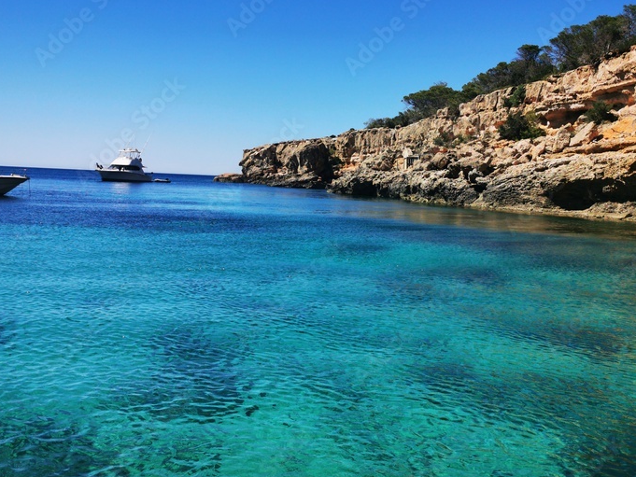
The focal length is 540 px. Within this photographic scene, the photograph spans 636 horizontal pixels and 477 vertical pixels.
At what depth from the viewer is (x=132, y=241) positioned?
25.7 meters

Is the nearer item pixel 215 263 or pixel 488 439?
pixel 488 439

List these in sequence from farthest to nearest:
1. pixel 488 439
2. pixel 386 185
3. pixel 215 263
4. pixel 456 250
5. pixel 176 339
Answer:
pixel 386 185, pixel 456 250, pixel 215 263, pixel 176 339, pixel 488 439

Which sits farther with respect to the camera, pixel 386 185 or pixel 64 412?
pixel 386 185

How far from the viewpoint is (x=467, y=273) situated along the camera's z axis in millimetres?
18593

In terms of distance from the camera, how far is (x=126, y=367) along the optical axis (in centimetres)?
942

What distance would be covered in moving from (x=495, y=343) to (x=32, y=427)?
327 inches

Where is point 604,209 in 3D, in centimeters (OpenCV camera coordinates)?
(2017, -204, 3692)

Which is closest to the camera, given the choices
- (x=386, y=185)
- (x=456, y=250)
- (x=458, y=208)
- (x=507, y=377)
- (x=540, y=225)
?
(x=507, y=377)

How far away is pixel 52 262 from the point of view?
62.3ft

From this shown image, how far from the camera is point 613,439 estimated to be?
7129 mm

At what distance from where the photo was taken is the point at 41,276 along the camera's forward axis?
16516mm

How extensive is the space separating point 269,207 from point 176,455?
46.7m

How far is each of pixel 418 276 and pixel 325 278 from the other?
3.16m

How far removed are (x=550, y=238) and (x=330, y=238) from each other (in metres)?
11.4

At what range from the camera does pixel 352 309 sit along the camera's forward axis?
45.0 ft

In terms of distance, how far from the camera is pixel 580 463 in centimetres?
653

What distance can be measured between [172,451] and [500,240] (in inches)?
904

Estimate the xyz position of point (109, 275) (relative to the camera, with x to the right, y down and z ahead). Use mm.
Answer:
(-6499, 1148, 17068)

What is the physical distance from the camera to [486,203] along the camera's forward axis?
1854 inches

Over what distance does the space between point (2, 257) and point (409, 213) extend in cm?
3161

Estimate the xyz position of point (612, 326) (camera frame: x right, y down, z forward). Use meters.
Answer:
(6.84, 2.03, 12.36)

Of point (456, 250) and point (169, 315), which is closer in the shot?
point (169, 315)
